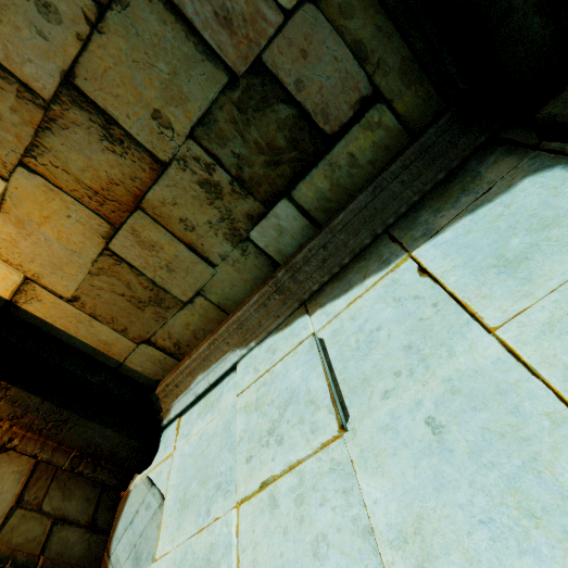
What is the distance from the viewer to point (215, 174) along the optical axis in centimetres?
243

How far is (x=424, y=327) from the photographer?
1.73 meters

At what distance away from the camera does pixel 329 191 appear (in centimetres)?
258

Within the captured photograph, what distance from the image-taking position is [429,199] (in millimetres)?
2378

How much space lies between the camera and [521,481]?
41.2 inches

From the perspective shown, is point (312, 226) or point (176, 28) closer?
point (176, 28)

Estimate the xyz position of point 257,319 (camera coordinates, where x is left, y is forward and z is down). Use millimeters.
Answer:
(218, 2822, 300)

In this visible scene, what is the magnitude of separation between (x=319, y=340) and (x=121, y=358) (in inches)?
75.3

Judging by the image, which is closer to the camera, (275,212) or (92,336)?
(275,212)

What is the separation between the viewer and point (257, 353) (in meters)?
2.70

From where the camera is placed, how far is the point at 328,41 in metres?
2.16

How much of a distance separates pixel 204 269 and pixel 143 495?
6.25ft

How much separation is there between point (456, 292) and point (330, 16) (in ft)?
5.64

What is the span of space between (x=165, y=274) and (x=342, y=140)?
5.35 feet

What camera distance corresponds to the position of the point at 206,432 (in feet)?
8.41

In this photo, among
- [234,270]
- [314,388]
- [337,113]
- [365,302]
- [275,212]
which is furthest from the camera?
[234,270]

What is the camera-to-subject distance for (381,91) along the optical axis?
2320 millimetres

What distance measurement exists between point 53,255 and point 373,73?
8.34 ft

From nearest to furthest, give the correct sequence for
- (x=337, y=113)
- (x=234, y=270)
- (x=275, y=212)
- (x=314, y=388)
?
(x=314, y=388) < (x=337, y=113) < (x=275, y=212) < (x=234, y=270)

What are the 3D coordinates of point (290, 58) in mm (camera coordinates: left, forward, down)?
(-33, 2172, -1346)

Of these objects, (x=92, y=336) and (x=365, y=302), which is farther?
(x=92, y=336)

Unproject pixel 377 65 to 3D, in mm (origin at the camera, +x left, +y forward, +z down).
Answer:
(-569, 2251, -1336)

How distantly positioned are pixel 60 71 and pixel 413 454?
272 centimetres
